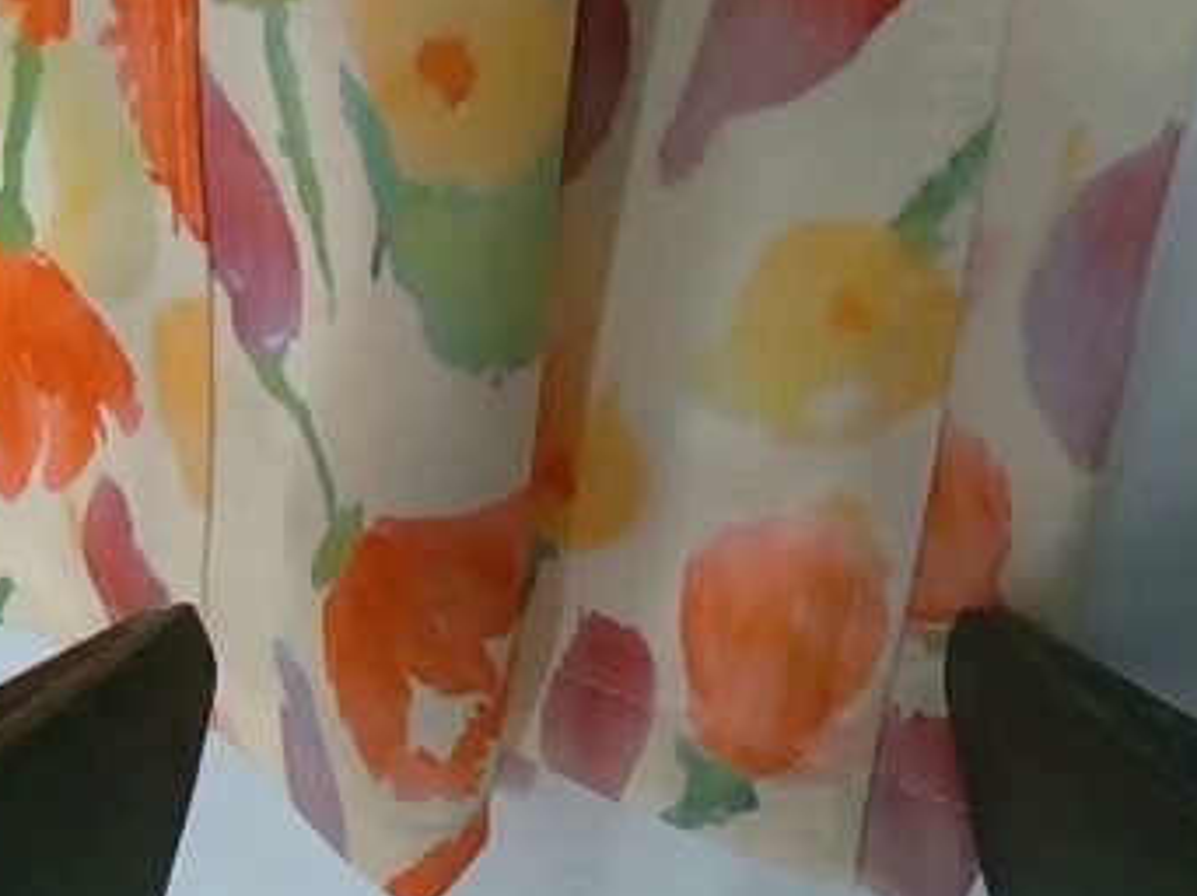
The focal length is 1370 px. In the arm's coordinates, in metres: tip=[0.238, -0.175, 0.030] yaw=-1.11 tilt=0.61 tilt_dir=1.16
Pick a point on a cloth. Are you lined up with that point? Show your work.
Cloth: at (453, 152)
Where the gripper would land if lowered straight down: (610, 597)
Gap right in the image ≈ -0.006 m
Gap up in the image ≈ 0.053 m
Image right, in the arm's axes = (cos(yaw), sin(yaw)) = (cos(-1.11), sin(-1.11)) = (0.445, -0.896)
Image up, in the arm's axes = (-sin(yaw), cos(yaw)) = (0.896, 0.445)
Move = gap right × image right + gap up × image up = -0.006 × (0.445, -0.896) + 0.053 × (0.896, 0.445) = (0.045, 0.029) m
Target = tip + move = (0.238, -0.175) + (0.045, 0.029) = (0.283, -0.146) m
Distance to move = √(0.045² + 0.029²) = 0.054 m
Lined up (within 0.02 m)? 0.054 ≥ 0.02, so no
